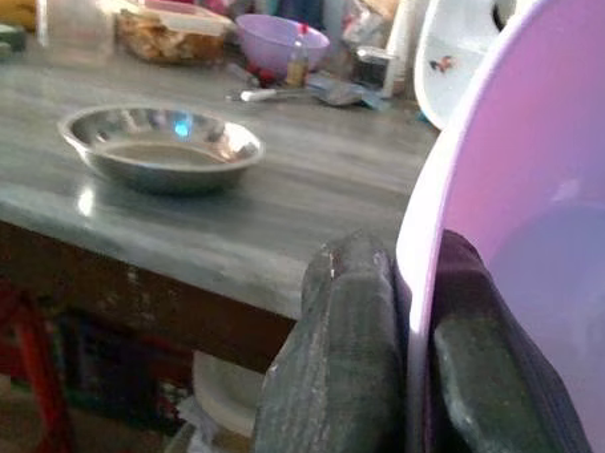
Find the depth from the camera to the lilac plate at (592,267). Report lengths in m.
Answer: Around 0.130 m.
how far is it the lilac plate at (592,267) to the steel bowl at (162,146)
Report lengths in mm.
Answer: It comes to 358 mm.
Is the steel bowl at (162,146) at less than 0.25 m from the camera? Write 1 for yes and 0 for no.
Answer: 0
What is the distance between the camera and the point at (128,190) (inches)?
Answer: Estimated at 14.9 in.
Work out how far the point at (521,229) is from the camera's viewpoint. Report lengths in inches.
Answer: Maybe 5.0 in.
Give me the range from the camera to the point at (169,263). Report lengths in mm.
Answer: Around 327 mm.
